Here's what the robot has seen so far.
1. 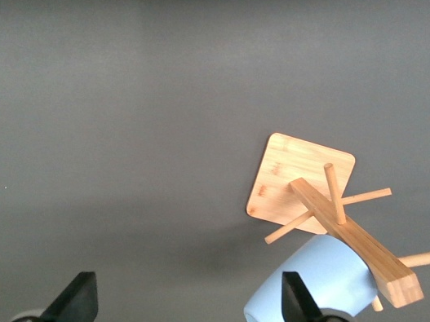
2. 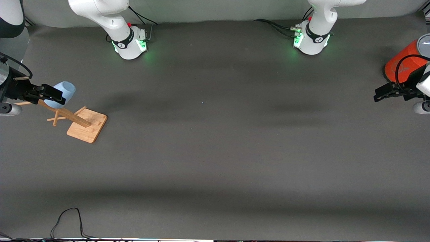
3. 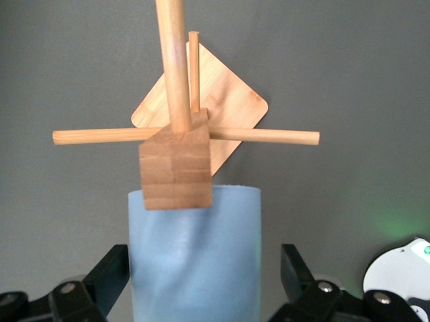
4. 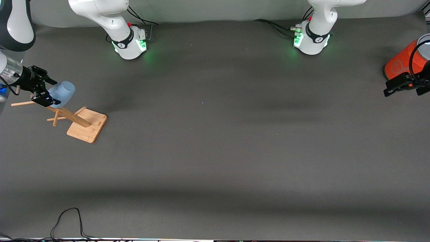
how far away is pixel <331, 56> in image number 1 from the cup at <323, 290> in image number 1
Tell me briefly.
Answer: Straight line: 418 mm.
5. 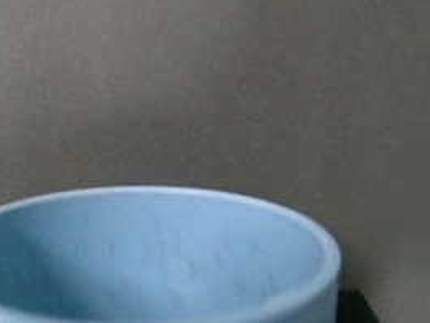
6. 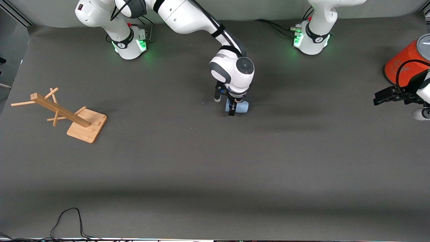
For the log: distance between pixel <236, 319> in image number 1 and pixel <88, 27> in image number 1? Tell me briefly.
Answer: Close to 622 mm.
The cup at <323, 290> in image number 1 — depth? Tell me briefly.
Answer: Somewhere near 274 mm.
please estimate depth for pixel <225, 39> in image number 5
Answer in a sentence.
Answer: The camera is 164 mm from pixel <225, 39> in image number 5.
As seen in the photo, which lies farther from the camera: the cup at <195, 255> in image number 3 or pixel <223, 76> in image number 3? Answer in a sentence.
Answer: That would be pixel <223, 76> in image number 3.
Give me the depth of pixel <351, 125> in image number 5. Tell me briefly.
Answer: Maybe 167 mm.
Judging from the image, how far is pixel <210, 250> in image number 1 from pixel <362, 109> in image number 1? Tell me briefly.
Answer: ~382 mm
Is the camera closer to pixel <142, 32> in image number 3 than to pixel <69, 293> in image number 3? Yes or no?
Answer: No.
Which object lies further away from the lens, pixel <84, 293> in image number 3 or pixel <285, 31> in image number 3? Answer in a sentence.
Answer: Pixel <285, 31> in image number 3 is more distant.
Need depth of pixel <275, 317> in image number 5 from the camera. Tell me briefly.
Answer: Roughly 115 mm from the viewpoint.
